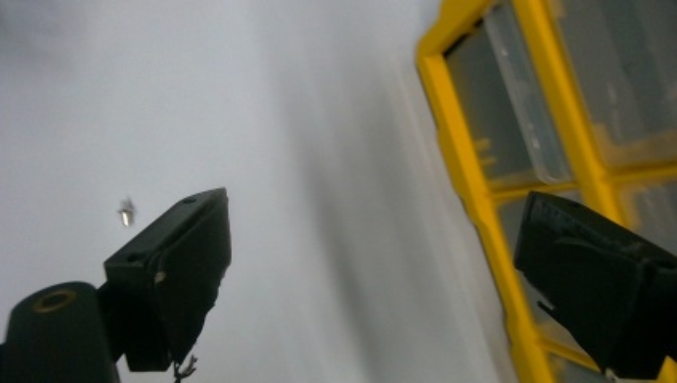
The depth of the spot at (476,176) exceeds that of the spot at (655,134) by 11.9 centimeters.
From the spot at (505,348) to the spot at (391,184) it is 17.1 centimeters.
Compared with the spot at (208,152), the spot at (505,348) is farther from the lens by 3.9 centimeters.
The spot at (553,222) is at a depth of 8.0 centimeters.
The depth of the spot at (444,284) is 28.7 centimeters.
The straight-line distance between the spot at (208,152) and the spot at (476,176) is 20.6 centimeters.
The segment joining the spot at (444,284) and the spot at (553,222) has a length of 22.2 centimeters.
